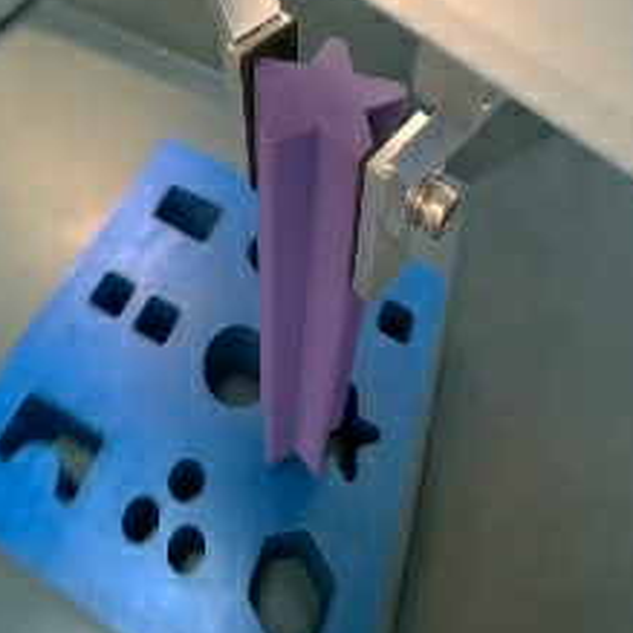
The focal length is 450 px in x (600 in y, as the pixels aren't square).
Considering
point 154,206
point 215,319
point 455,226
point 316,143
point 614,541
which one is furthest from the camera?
point 455,226

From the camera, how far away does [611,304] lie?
278 mm

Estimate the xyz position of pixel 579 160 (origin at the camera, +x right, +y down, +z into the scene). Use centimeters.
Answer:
(20.5, -9.2, 35.6)

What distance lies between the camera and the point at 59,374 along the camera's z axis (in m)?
0.252

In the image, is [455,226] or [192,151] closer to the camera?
[192,151]

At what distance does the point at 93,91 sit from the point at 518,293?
406mm

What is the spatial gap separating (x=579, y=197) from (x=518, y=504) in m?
0.184

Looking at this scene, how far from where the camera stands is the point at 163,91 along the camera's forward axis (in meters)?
0.439

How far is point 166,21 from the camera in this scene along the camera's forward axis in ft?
1.487

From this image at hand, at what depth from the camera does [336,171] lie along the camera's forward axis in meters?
0.117

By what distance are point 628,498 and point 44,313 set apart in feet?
1.064

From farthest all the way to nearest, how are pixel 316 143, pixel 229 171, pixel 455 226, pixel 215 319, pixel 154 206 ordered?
pixel 455 226, pixel 229 171, pixel 154 206, pixel 215 319, pixel 316 143

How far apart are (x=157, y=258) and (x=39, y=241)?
0.414 ft

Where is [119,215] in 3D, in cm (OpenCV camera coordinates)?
(-13.6, -5.3, 30.5)

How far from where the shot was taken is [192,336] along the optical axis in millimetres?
274

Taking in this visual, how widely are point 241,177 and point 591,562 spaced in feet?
0.901

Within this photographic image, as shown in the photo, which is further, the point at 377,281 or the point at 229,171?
the point at 229,171

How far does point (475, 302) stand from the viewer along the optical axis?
1.173 ft

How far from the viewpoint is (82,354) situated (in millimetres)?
259

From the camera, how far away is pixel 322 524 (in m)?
0.239

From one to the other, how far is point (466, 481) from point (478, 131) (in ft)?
0.820

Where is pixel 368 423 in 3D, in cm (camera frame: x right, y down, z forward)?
(3.0, 4.7, 26.8)

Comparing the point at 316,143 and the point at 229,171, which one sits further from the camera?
the point at 229,171
